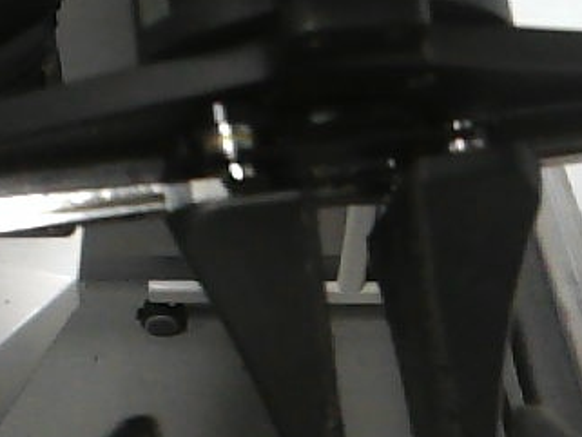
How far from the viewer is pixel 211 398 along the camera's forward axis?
4.233ft

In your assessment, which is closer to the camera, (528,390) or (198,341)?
(528,390)

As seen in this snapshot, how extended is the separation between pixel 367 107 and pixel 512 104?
25 mm

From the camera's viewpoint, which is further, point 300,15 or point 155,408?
point 155,408

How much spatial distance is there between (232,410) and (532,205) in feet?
3.863

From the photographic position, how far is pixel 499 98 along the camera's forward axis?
0.145 m

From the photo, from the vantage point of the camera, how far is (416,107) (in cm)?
14.3

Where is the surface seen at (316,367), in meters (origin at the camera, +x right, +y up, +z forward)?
(0.004, -0.023, 0.136)

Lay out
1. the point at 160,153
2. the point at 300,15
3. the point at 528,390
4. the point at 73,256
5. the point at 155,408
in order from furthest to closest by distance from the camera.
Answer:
the point at 155,408 > the point at 73,256 > the point at 528,390 > the point at 160,153 > the point at 300,15

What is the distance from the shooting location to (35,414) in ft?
4.180

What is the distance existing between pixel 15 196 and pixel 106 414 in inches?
45.99

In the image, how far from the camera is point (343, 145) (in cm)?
14.4

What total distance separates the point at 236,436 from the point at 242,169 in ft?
3.796

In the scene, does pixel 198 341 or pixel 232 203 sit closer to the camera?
pixel 232 203

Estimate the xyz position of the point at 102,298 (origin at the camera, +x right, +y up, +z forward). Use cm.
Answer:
(-29.2, -12.4, 139.8)

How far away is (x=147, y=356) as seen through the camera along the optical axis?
1.336m

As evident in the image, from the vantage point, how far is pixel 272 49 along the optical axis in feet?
0.450

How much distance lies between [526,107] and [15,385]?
0.382m

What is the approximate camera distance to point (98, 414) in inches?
50.12

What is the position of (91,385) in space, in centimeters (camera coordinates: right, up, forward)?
(-28.8, -24.2, 130.3)

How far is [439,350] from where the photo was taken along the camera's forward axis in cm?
13.7

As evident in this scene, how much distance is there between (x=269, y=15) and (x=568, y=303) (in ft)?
0.733

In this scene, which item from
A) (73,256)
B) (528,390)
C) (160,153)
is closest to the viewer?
(160,153)
